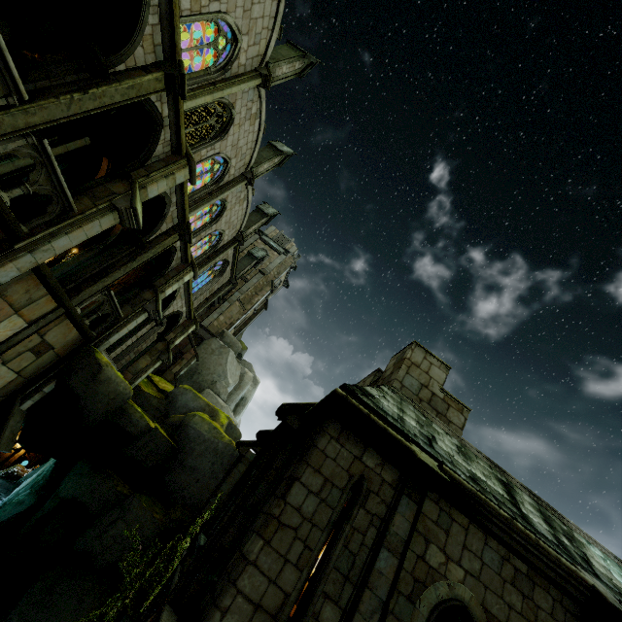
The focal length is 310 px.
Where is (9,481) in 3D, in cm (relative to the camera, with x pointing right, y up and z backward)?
(-2230, -1261, -2298)

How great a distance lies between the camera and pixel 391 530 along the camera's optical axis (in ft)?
17.0

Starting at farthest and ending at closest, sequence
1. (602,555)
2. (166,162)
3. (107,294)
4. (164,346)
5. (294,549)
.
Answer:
(164,346), (107,294), (166,162), (602,555), (294,549)

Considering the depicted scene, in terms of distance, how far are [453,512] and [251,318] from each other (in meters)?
33.9

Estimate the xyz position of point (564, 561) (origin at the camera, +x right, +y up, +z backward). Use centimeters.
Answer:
(447, -442, -549)

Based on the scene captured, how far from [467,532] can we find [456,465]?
122 cm

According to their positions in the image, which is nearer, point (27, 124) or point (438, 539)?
point (438, 539)

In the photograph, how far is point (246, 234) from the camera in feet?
86.3

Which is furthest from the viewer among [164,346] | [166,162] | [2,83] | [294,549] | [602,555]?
[164,346]

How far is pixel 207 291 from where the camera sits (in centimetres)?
2762

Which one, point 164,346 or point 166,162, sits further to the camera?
point 164,346

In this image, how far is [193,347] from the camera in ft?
84.2

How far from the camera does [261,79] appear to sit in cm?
1537

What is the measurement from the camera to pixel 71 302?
10336 mm

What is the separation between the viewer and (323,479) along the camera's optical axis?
211 inches

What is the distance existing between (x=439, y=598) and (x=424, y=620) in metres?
0.40

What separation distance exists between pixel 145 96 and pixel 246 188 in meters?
14.1

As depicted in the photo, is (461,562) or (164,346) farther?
(164,346)

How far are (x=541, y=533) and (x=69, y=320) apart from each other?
1464 cm

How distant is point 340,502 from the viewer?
17.3ft

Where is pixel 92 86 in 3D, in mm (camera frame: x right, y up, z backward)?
(-4927, 5081, -7023)

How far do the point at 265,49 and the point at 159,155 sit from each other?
9348 millimetres

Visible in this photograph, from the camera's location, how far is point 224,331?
30.7 metres
